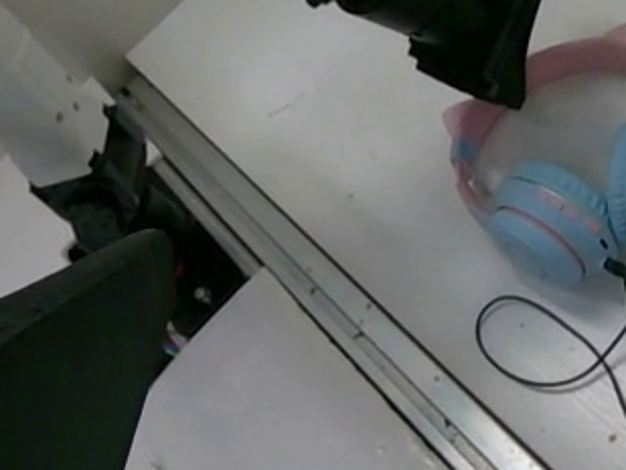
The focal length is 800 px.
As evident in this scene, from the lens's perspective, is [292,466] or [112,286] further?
[292,466]

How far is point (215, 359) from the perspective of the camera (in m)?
0.636

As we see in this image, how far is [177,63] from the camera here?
865mm

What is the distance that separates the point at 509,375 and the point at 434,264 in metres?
0.106

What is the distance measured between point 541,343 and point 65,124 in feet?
1.136

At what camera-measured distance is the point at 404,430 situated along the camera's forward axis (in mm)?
525

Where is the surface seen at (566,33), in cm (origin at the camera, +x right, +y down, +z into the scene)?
(20.6, -16.4, 61.7)

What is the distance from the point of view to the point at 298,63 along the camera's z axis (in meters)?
0.766

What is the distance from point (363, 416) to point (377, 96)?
28.2cm

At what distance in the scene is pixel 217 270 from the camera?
67.9 cm

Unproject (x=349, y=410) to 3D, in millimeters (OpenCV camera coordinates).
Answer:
(26, 117, 554)

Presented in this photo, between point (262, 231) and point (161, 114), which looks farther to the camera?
point (161, 114)

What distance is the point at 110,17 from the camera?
887 millimetres

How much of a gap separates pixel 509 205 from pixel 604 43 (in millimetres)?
176

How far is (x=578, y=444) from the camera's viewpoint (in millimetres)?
468

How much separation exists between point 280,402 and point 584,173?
27.0 cm

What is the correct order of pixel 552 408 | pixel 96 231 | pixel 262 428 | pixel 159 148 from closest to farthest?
pixel 552 408
pixel 262 428
pixel 96 231
pixel 159 148

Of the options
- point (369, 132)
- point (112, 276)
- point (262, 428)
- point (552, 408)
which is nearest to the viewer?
point (112, 276)

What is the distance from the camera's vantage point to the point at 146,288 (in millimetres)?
143

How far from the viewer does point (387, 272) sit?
23.51 inches

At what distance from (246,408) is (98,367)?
0.486m

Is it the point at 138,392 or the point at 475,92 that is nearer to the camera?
the point at 138,392

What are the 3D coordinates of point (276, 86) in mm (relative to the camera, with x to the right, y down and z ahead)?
(-34, -143, 764)
